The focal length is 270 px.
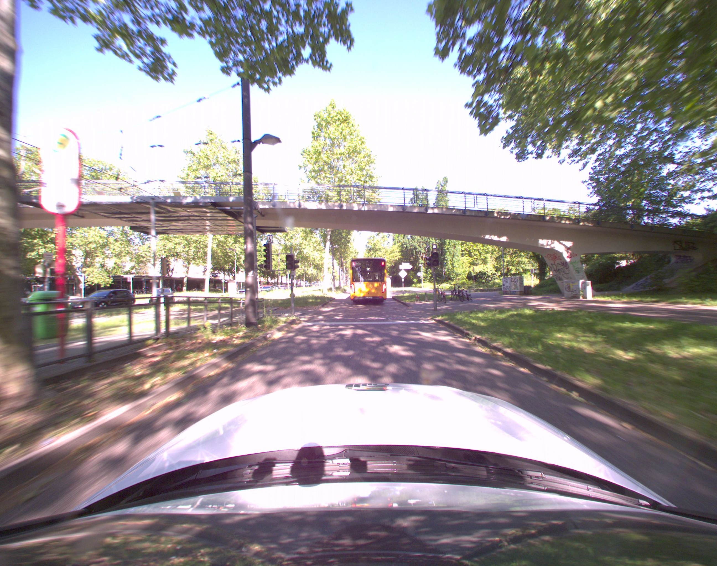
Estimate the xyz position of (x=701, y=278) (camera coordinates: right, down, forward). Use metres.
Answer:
(16.23, -0.12, 12.89)

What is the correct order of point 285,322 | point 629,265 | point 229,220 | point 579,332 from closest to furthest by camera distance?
point 579,332 → point 285,322 → point 229,220 → point 629,265

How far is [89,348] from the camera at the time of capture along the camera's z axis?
4202 mm

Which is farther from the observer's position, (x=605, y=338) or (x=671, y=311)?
(x=671, y=311)

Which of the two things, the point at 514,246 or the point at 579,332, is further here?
the point at 514,246

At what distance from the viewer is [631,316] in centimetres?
746

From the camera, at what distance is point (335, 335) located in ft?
26.4

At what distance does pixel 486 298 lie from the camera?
19.2 meters

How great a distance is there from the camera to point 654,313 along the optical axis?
844 cm

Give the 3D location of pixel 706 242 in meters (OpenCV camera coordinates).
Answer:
(22.12, -2.45, 17.28)

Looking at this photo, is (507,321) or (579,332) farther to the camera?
(507,321)

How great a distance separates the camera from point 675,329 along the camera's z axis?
18.7 ft

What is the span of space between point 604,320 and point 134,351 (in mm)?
11140

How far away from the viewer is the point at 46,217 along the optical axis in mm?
13806

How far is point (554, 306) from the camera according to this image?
11.8m

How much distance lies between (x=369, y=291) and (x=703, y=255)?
2155cm

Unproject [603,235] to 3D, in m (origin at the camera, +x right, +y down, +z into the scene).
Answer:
(14.84, -2.79, 16.59)

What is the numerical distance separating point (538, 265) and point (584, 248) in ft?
61.6

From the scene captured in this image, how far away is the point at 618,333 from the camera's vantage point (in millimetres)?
5860

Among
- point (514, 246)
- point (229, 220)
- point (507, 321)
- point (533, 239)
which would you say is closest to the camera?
point (507, 321)

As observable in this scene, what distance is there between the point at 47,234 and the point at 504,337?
54.9 metres

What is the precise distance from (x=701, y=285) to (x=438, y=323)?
45.4ft

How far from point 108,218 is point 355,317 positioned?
13939 mm
